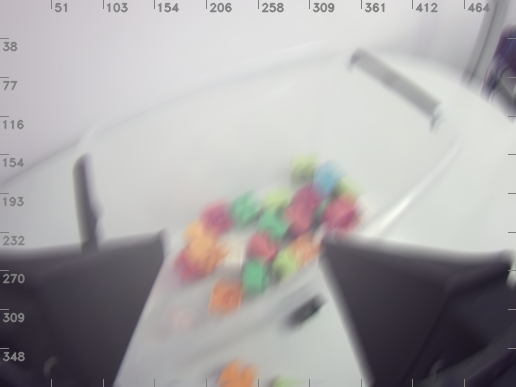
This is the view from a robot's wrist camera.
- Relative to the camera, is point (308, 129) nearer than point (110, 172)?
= No
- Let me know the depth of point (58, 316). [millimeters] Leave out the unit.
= 37
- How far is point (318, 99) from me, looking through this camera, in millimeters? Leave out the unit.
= 291
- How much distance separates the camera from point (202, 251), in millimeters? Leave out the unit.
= 261
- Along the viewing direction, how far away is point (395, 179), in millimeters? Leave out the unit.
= 251
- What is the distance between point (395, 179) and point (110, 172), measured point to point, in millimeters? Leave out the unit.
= 281
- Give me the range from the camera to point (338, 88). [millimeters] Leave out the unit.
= 268
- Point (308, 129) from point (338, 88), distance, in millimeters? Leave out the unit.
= 71
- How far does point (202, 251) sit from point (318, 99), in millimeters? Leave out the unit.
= 222
